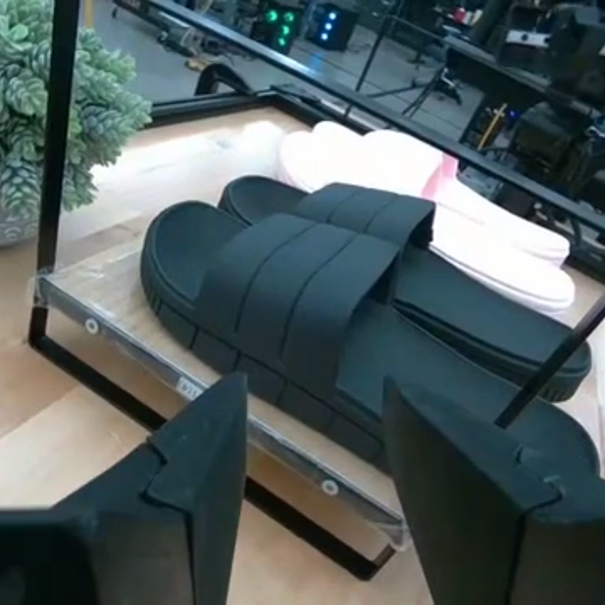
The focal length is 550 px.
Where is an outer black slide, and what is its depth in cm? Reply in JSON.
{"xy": [264, 291], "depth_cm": 23.4}
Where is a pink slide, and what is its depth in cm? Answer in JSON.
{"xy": [508, 252], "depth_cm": 40.3}
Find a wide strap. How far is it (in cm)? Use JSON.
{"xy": [294, 271], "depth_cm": 24.0}
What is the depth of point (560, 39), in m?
0.51
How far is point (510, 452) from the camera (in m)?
0.07
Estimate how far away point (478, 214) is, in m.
0.46
